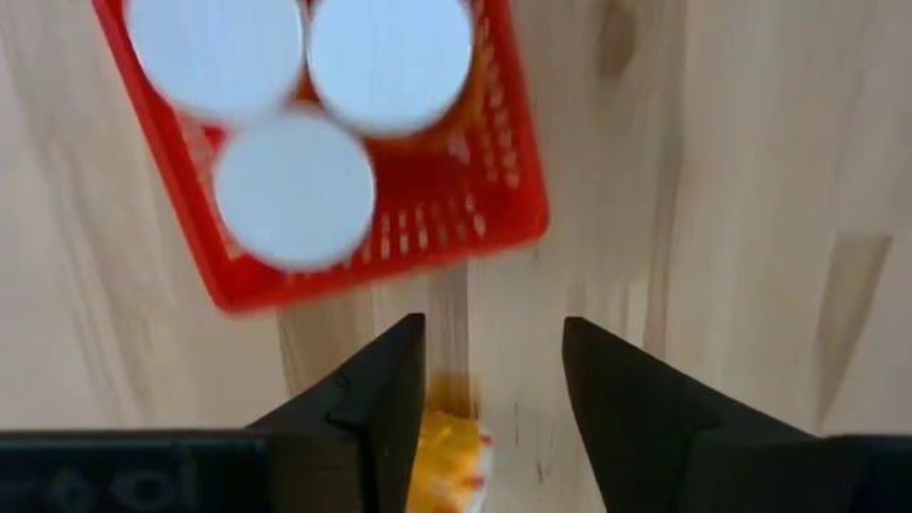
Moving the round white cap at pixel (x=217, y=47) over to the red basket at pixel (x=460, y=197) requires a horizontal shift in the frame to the right.
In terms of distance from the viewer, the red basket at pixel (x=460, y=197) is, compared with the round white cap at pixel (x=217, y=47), farther.
